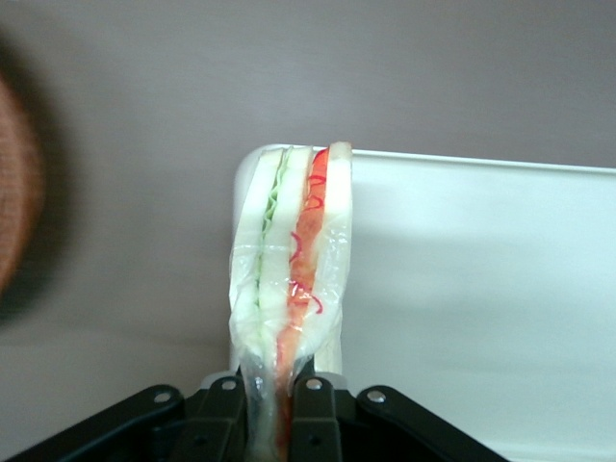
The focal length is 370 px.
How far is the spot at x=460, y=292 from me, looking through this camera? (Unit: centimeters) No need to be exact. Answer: Roughly 31 centimeters from the viewpoint.
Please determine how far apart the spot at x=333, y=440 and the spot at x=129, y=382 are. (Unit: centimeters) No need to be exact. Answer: 33 centimeters or so.
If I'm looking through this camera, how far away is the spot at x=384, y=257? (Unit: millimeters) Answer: 310 millimeters or so.
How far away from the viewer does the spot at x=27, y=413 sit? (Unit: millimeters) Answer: Somewhere near 356 millimeters.
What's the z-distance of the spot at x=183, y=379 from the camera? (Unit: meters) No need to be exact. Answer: Roughly 0.34 meters from the viewpoint.
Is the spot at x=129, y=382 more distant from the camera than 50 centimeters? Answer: no
